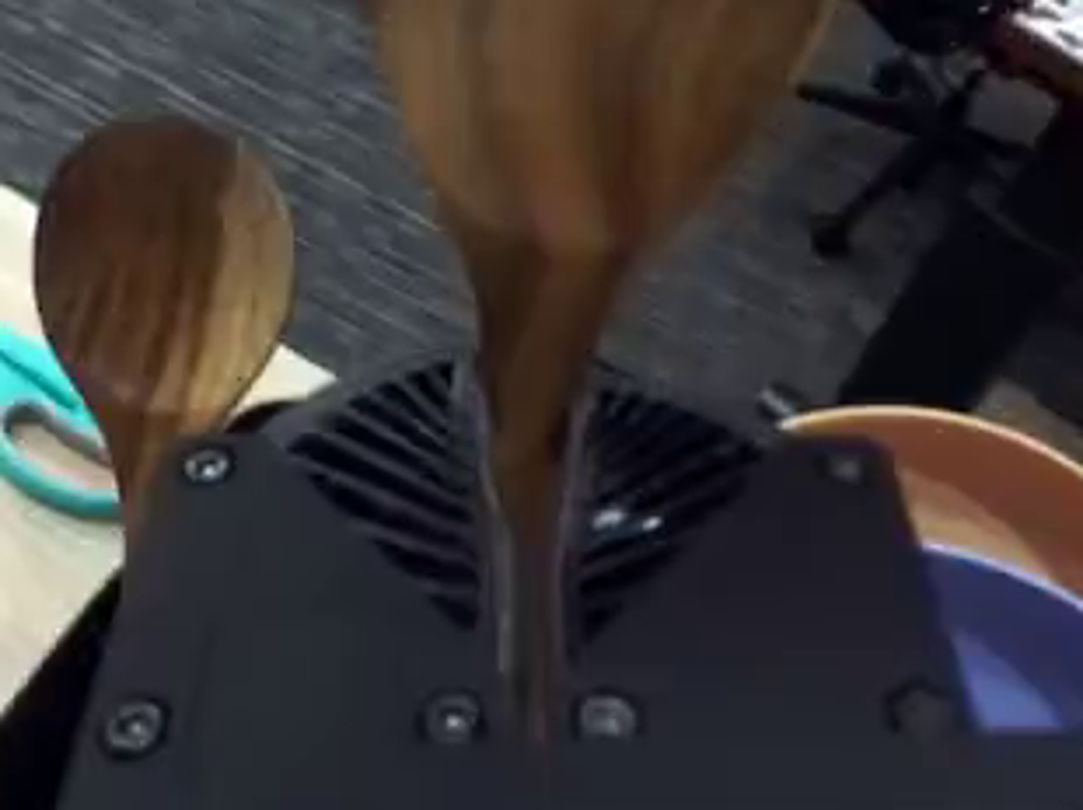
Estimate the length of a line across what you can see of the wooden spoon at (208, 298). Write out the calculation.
Real size ≈ 6.3 cm
Endpoints: (62, 355), (290, 267)
Size in the image = √((290 − 62)² + (355 − 267)²) = 244 px
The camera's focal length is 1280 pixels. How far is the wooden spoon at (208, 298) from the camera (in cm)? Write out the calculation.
Depth = focal length × real size / size in the image = 1280 × 6.3 / 244 = 33.0 cm
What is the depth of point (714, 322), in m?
2.114
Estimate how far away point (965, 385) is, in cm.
163.7
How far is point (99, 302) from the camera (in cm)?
33.0
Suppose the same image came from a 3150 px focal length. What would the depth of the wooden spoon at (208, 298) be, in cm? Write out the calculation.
Depth = focal length × real size / size in the image = 3150 × 6.3 / 244 = 81.3 cm
